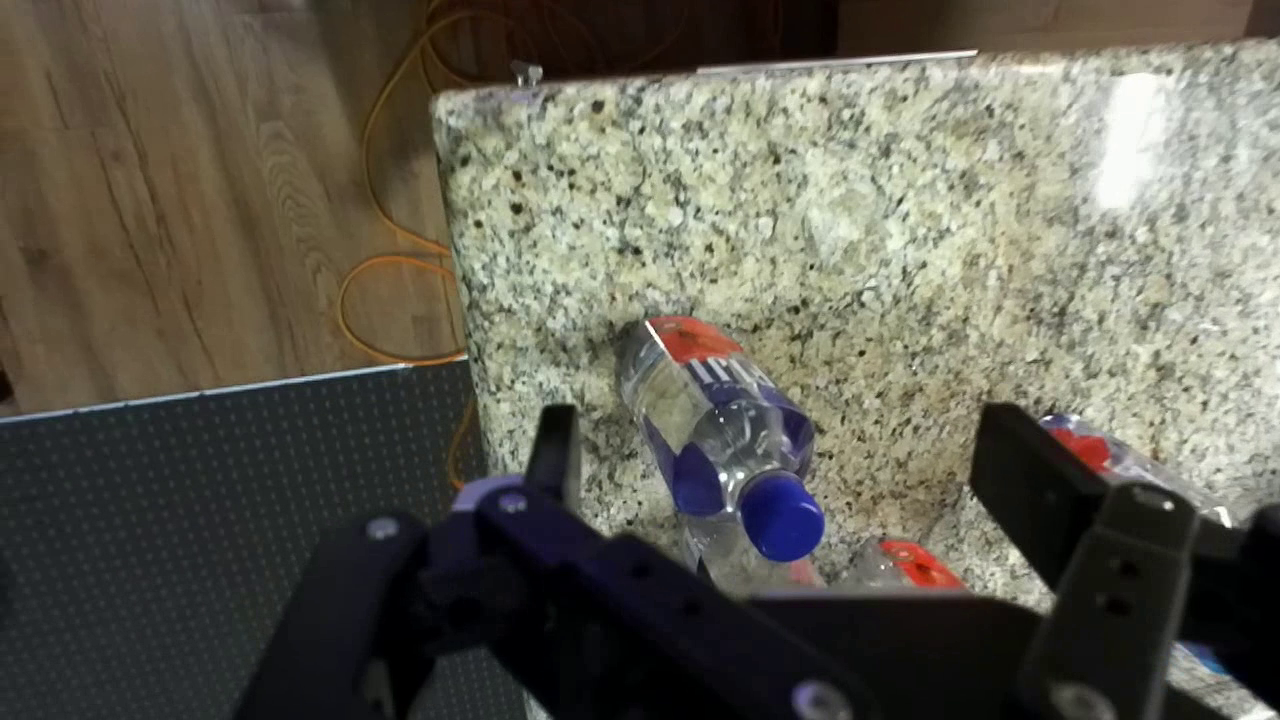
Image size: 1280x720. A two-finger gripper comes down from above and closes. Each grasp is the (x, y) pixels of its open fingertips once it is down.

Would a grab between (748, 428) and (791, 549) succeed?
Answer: Yes

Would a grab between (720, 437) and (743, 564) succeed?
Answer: Yes

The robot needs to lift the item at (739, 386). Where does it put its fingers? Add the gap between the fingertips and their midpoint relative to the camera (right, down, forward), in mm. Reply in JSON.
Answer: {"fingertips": [[681, 532], [823, 429]], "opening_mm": 74, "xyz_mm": [45, 50, 308]}

